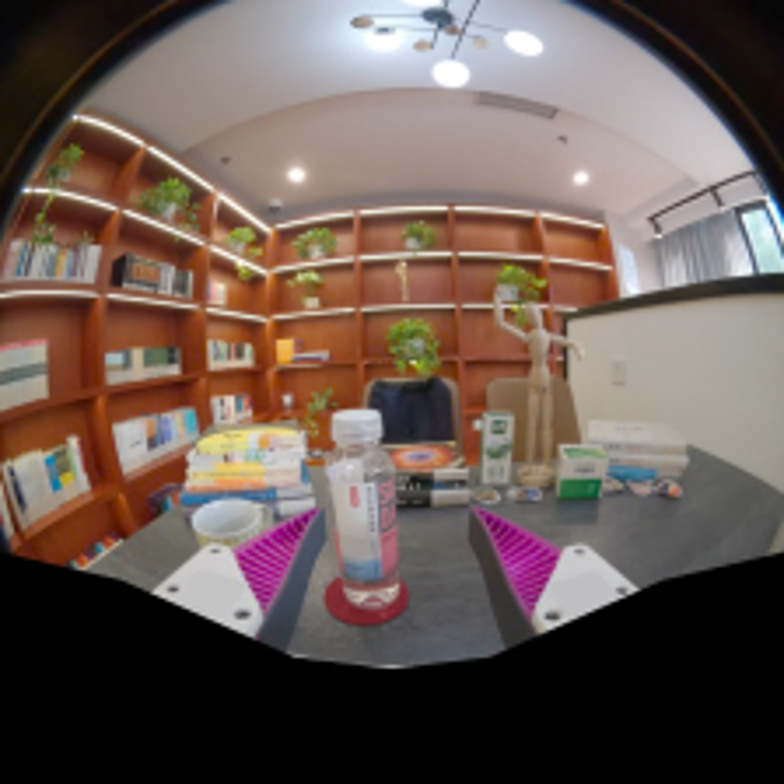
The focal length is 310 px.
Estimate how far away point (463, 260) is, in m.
2.42
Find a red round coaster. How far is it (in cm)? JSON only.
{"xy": [337, 600], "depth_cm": 24.6}
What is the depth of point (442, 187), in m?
2.15
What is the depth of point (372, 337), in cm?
259.5
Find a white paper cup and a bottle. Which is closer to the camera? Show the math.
White paper cup: pixel (232, 519), depth: about 27.8 cm
Bottle: pixel (362, 474), depth: about 20.7 cm
Compare the depths: 20.7 < 27.8
Closer: bottle
